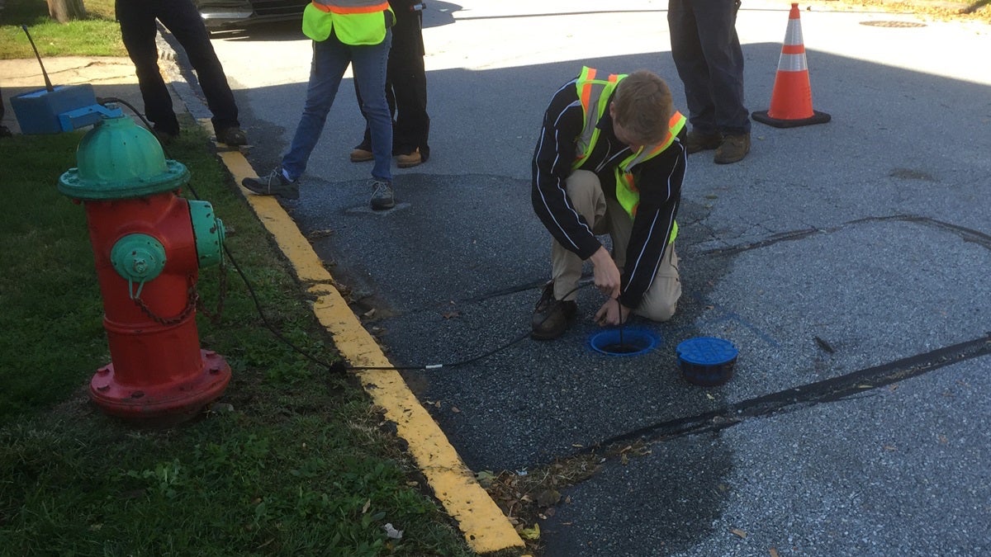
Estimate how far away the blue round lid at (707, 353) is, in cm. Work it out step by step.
Edge pixels: (675, 351), (738, 351)
Real span ≈ 22.5 cm
Apparent span = 738 − 675 = 63 px
Focal length ≈ 920 px
Depth = focal length × real span / apparent span = 920 × 22.5 / 63 = 328.6 cm
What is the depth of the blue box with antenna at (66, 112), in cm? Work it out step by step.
Edge pixels: (21, 131), (119, 109)
Real span ≈ 34.3 cm
Apparent span = √((119 − 21)² + (131 − 109)²) = 100 px
Depth = focal length × real span / apparent span = 920 × 34.3 / 100 = 315.6 cm
